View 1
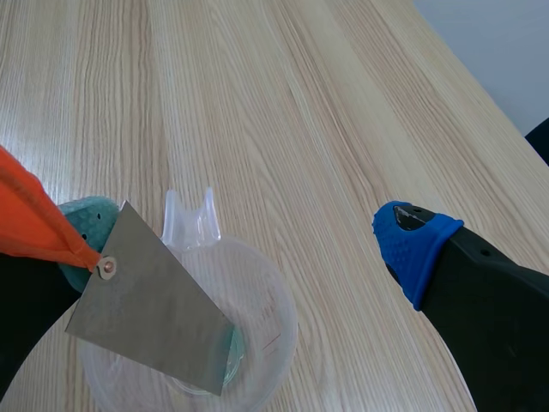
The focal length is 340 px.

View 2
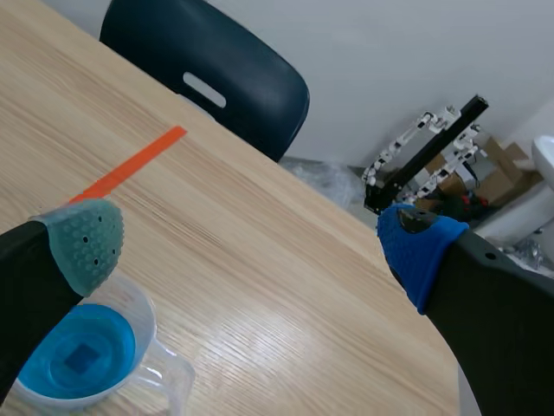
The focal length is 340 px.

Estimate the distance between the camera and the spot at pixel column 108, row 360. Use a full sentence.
The depth at the spot at pixel column 108, row 360 is 0.284 metres.
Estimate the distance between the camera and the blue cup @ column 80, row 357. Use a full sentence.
From where the picture was taken, the blue cup @ column 80, row 357 is about 0.277 metres away.
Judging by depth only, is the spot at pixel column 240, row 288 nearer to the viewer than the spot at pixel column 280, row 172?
yes
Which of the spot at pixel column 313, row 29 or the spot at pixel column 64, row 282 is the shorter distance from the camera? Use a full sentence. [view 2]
Of the spot at pixel column 64, row 282 and the spot at pixel column 313, row 29, the one nearer the lens is the spot at pixel column 64, row 282.
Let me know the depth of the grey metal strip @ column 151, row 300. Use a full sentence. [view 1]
The grey metal strip @ column 151, row 300 is at a depth of 0.118 metres.
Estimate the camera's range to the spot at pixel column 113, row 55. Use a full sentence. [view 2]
From the look of it, the spot at pixel column 113, row 55 is 0.543 metres from the camera.
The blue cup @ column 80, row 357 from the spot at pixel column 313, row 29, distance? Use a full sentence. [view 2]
From the blue cup @ column 80, row 357 to the spot at pixel column 313, row 29 it is 1.212 metres.
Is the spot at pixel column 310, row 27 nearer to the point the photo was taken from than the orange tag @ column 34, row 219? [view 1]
no
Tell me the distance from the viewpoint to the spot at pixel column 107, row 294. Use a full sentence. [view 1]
Seen from the camera, the spot at pixel column 107, row 294 lies at a depth of 0.096 metres.
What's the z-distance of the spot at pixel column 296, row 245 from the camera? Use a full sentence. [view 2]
From the lens, the spot at pixel column 296, row 245 is about 0.484 metres away.
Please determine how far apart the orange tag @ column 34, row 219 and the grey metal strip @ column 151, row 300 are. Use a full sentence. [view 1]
The grey metal strip @ column 151, row 300 lies at a distance from the orange tag @ column 34, row 219 of about 0.052 metres.
